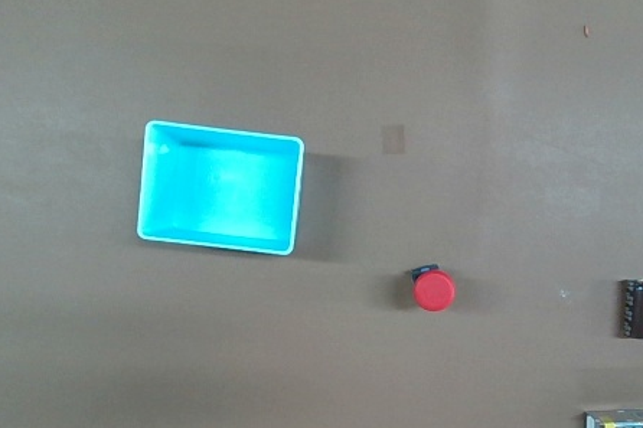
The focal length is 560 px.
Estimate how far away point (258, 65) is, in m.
0.57
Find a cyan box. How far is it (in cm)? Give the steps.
Pixel: (221, 241)
Edge pixels: (142, 179), (298, 197)
Size in the image = sqrt((298 - 142)**2 + (197 - 179)**2) = 157 px
Real size ~ 15.1 cm
Depth = focal length * real size / size in the image = 560 * 15.1 / 157 = 53.9 cm
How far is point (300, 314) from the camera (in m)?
0.60
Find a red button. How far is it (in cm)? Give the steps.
Pixel: (433, 291)
Edge pixels: (432, 265), (436, 312)
Size in the image = sqrt((436 - 432)**2 + (312 - 265)**2) = 47 px
Real size ~ 4.6 cm
Depth = focal length * real size / size in the image = 560 * 4.6 / 47 = 54.8 cm
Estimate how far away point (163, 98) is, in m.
0.57
